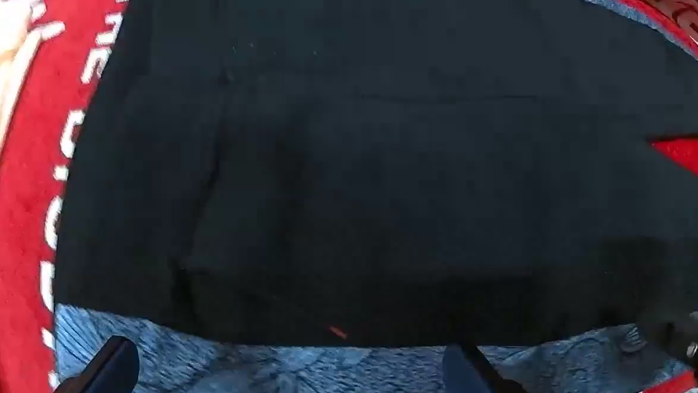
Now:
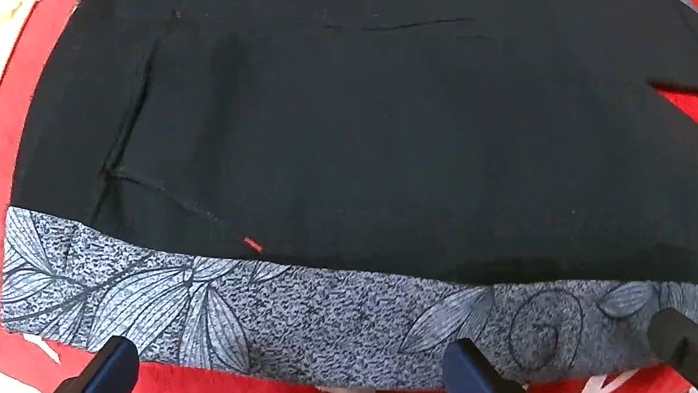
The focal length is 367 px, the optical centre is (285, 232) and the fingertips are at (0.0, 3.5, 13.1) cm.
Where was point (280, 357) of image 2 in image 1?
out of view
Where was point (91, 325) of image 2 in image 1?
out of view
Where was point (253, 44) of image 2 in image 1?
[311, 110]
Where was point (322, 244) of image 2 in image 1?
[400, 323]
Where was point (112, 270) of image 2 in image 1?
[191, 369]
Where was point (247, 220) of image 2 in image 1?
[328, 305]
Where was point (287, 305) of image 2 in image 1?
[376, 386]
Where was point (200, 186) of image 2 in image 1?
[276, 273]
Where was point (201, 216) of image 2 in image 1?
[281, 306]
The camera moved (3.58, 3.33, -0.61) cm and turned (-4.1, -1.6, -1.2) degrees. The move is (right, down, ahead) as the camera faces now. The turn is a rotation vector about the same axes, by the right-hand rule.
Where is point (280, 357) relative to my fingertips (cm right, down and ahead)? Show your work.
Same point in image 1: out of view, so can't triangulate
Estimated depth ≈ 14.4 cm
Right of the camera ≈ -0.2 cm
Down from the camera ≈ 5.1 cm
Offset = (right, down, depth) - fingertips = (-0.2, 5.1, 14.4) - (0.0, 3.5, 13.1) = (-0.2, 1.6, 1.3) cm
Is that point where the fingertips would close? no
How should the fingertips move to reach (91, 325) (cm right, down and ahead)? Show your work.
Same point in image 1: out of view, so can't triangulate
Estimated depth ≈ 14.2 cm
Right of the camera ≈ -8.6 cm
Down from the camera ≈ 4.1 cm
Offset = (right, down, depth) - fingertips = (-8.6, 4.1, 14.2) - (0.0, 3.5, 13.1) = (-8.6, 0.6, 1.1) cm
Is that point where the fingertips would close? no
